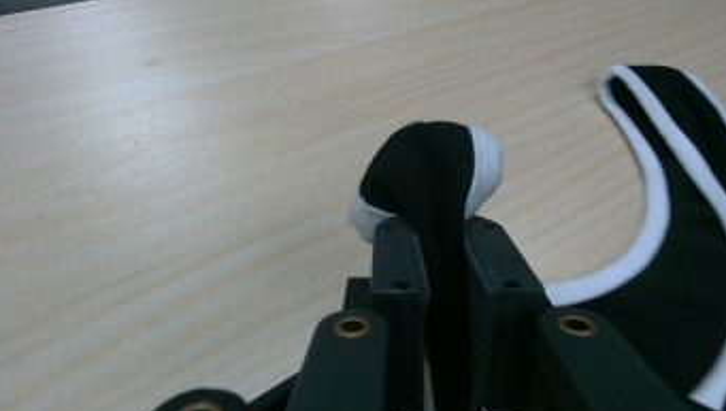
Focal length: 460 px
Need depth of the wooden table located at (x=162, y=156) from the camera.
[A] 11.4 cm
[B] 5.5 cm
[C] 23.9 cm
C
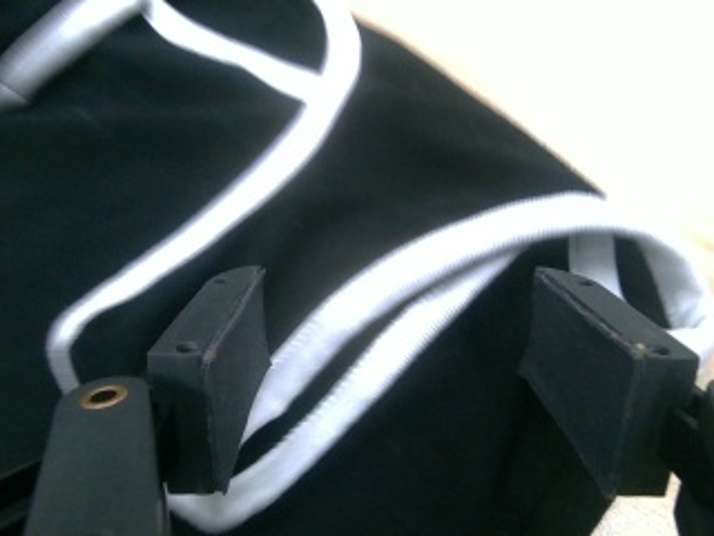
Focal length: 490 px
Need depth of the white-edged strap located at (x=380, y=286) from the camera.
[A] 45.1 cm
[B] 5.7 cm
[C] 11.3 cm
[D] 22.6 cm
C
